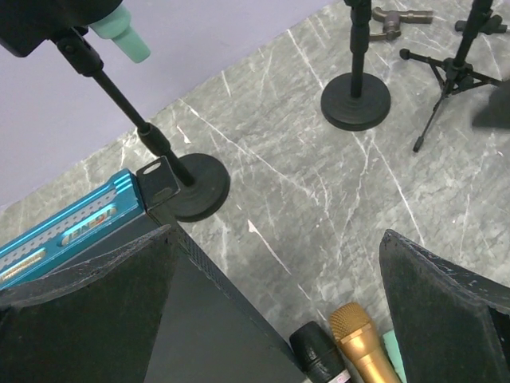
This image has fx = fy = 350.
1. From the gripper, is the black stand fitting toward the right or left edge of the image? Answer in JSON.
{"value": "right"}
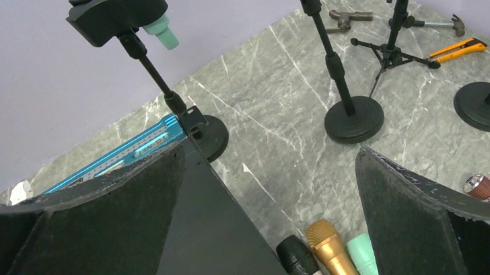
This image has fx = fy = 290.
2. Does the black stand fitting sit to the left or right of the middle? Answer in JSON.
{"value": "left"}
